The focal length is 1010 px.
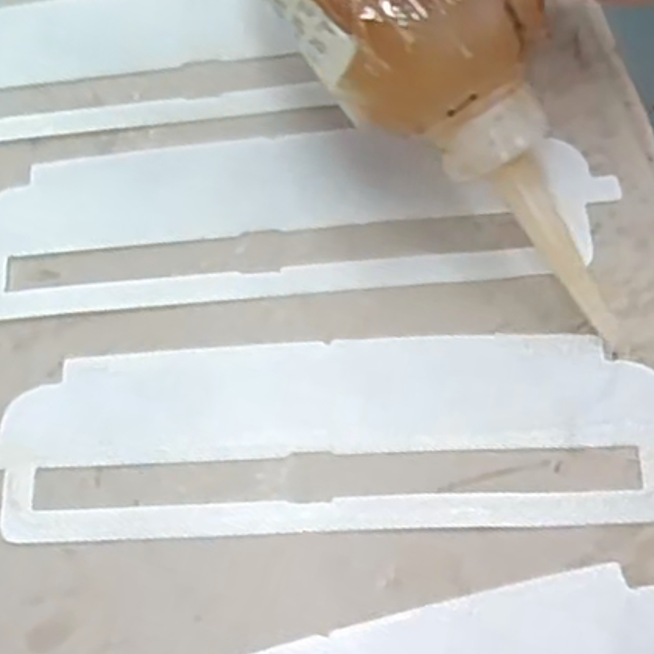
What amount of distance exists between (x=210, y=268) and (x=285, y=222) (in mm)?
26

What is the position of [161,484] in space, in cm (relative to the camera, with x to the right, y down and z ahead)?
(-4.5, 4.3, 27.7)

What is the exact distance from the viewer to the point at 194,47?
32.1 cm

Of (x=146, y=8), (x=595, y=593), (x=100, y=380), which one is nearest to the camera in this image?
(x=595, y=593)

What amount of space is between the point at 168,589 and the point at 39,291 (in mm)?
95

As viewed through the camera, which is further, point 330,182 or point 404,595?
point 330,182

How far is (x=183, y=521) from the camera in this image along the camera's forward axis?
272 millimetres

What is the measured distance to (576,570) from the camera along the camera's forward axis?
0.847 ft

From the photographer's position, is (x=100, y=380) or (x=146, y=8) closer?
(x=100, y=380)

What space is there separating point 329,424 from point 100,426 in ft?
0.210

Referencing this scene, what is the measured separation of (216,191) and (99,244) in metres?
0.038

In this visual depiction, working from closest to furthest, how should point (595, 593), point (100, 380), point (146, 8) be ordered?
point (595, 593), point (100, 380), point (146, 8)

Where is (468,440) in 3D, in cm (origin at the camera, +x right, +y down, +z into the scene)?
(3.8, 3.1, 27.3)

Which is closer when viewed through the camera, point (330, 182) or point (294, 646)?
point (294, 646)

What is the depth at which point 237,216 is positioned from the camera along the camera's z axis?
303mm

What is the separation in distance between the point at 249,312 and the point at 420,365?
5.1 centimetres

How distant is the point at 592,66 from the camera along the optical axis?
1.004 ft

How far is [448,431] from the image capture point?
0.901 feet

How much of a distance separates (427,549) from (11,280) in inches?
5.68

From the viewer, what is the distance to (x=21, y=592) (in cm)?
27.1

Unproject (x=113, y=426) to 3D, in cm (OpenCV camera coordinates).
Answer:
(-5.9, 2.7, 28.4)

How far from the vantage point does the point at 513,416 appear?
27.4 cm

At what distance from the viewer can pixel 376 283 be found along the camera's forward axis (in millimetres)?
289
